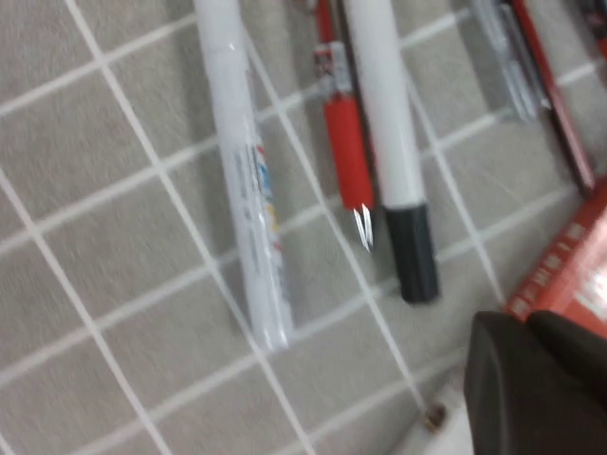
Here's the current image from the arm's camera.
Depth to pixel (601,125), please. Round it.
22 centimetres.
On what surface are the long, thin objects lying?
On a grey tiled surface.
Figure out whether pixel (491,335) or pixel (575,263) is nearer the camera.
Pixel (491,335).
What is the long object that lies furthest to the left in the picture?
It is a white pen or marker.
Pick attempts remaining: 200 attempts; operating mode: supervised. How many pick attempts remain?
200 attempts
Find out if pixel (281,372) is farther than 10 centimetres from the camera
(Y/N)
Y.
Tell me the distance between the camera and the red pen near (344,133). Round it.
20 centimetres.
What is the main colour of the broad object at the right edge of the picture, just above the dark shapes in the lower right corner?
The broad object is mainly red.
